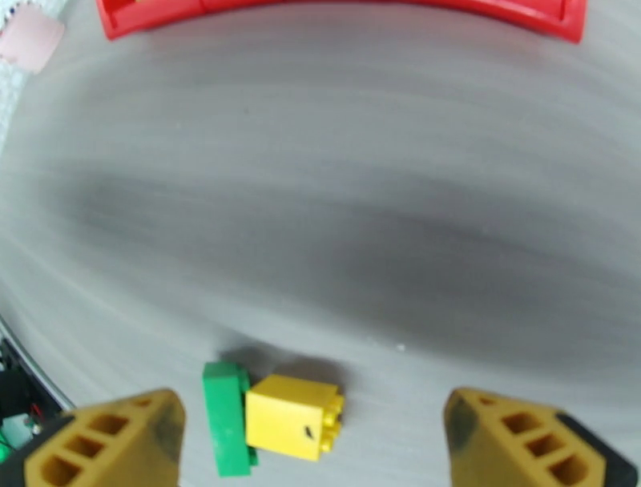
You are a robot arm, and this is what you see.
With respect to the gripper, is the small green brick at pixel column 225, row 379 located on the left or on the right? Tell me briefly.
The answer is left.
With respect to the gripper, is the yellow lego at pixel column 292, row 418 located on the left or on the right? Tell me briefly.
The answer is left.
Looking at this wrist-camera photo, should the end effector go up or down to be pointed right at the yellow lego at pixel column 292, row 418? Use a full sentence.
Go down to aim at the yellow lego at pixel column 292, row 418.
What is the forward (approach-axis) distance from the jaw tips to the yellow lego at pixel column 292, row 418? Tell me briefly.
The yellow lego at pixel column 292, row 418 is 30mm ahead.
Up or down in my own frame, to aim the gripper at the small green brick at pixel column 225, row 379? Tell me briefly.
Shift down.
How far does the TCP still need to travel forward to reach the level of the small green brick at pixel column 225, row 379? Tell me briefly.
Around 48mm forward.
